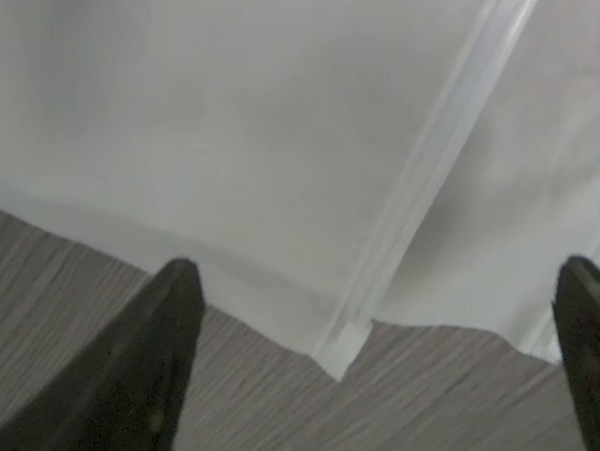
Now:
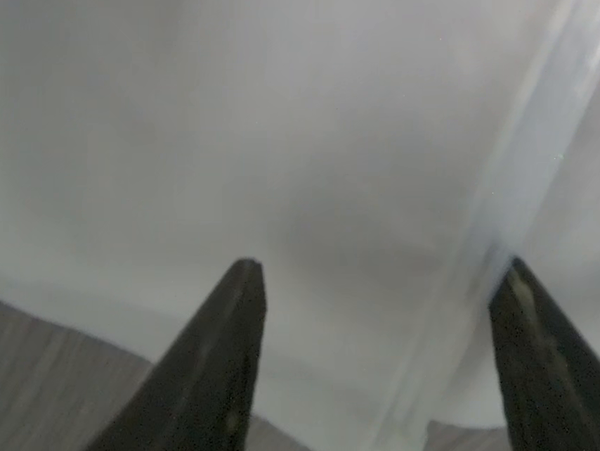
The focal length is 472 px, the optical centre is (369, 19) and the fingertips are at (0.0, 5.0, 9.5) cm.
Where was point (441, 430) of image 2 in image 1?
[384, 331]
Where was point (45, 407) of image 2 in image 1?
[39, 317]
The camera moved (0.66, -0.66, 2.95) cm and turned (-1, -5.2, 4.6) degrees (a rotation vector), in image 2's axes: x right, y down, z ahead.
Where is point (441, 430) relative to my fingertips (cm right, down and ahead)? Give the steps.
Match in image 1: (384, 331)
Lens distortion: small
Without the rotation = (384, 331) rotated by (1, 5.2, -4.6) degrees = (451, 318)
Disparity in y = 318 − 430 = -112 px
Pixels from centre = 318 − 19 = 299 px
Depth = (focal length × move down − pixels from centre × move ahead) / disparity = (472 × (-0.66) − 299 × 2.95) / (-112) = (-311.52 − 882.05) / (-112) = -1193.57 / (-112) = 10.7 cm
Right of the camera ≈ 1.6 cm
Down from the camera ≈ 8.8 cm
Offset = (right, down, depth) − fingertips = (1.6, 8.8, 10.7) − (0.0, 5.0, 9.5) = (1.6, 3.8, 1.2) cm
Would closing now pinch that exact spot? no
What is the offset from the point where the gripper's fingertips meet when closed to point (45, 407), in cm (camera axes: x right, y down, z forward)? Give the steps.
Match in image 1: (39, 317)
Lens distortion: small
Without the rotation = (39, 317) rotated by (1, 5.2, -4.6) degrees = (125, 312)
Disparity in y = 312 − 407 = -95 px
Pixels from centre = 312 − 19 = 293 px
Depth = (focal length × move down − pixels from centre × move ahead) / disparity = (472 × (-0.66) − 293 × 2.95) / (-95) = (-311.52 − 864.35) / (-95) = -1175.87 / (-95) = 12.4 cm
Right of the camera ≈ -8.6 cm
Down from the camera ≈ 9.6 cm
Offset = (right, down, depth) − fingertips = (-8.6, 9.6, 12.4) − (0.0, 5.0, 9.5) = (-8.6, 4.6, 2.9) cm
Would closing now pinch that exact spot? no
